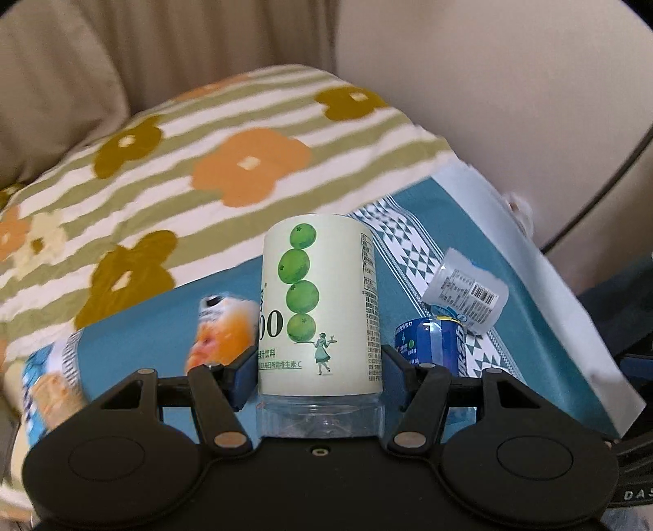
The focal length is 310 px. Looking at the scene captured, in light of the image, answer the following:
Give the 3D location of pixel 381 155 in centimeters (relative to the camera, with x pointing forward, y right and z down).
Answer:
(64.3, 13.7, -29.0)

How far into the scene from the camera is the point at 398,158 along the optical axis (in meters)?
0.62

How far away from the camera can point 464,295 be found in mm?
262

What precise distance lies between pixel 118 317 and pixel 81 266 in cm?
43.3

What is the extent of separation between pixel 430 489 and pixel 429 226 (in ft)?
1.15

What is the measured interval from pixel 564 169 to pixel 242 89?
994 millimetres

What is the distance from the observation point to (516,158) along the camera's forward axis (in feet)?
2.10

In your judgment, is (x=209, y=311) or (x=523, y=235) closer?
(x=209, y=311)

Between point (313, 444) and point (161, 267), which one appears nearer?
point (313, 444)

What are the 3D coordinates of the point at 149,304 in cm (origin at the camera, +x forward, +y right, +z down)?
(32.0, -20.3, 2.5)

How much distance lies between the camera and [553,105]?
1.487 ft

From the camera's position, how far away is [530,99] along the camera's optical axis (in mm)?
500

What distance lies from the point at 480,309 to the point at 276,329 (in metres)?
0.21

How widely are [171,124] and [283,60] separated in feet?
2.04

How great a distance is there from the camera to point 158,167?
69.0 centimetres

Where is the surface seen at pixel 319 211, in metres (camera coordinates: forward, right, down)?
(0.591, -0.003, -0.141)

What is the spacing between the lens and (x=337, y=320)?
12.4cm

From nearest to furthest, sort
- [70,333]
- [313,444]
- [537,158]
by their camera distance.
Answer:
[313,444], [70,333], [537,158]

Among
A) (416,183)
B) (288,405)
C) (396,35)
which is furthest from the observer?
(396,35)

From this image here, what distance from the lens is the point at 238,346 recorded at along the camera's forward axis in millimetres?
241

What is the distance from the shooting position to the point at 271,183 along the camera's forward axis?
0.65 m

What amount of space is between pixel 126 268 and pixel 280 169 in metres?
0.41

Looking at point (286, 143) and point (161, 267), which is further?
point (286, 143)
